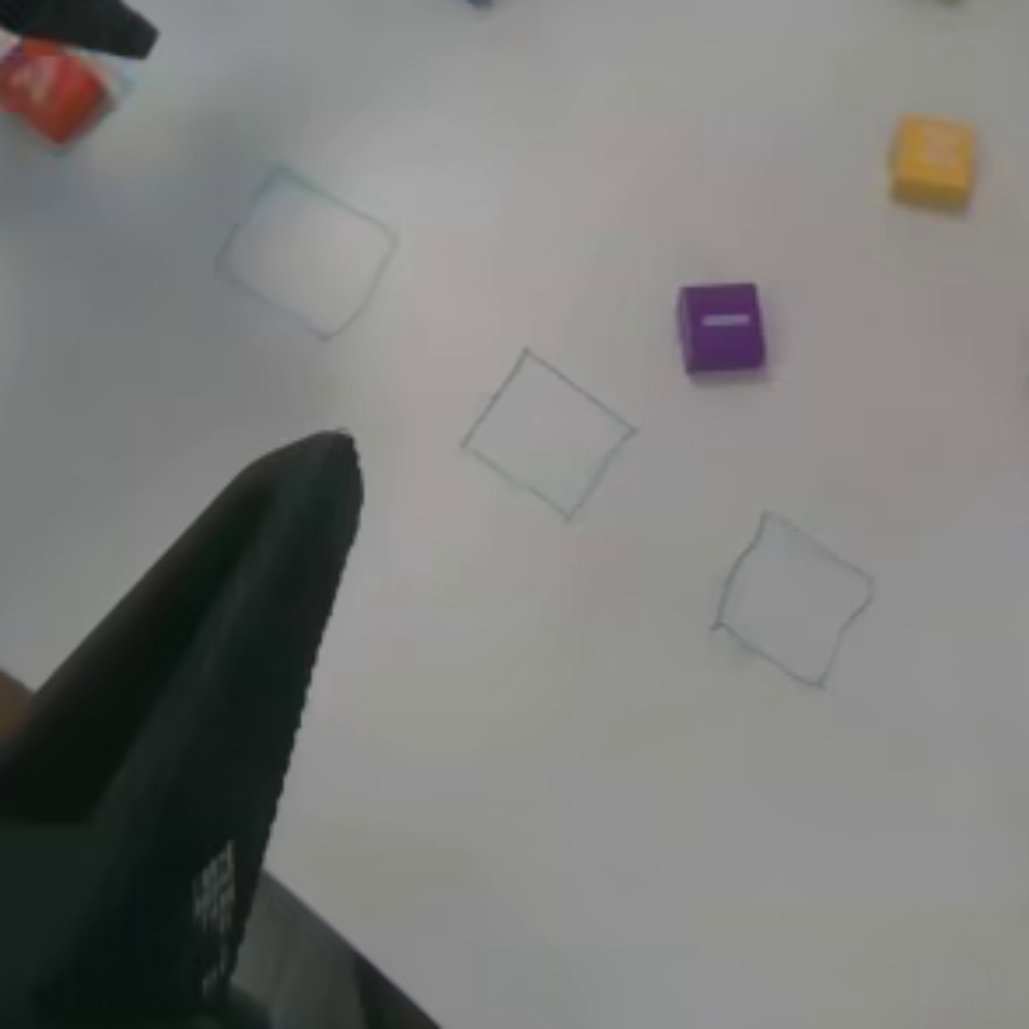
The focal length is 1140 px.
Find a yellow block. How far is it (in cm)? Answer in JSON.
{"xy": [932, 148], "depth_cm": 45.9}
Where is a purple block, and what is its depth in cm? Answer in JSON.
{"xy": [722, 327], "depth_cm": 43.1}
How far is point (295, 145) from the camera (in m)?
0.445
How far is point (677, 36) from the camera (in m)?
0.475
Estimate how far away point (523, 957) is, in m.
0.389
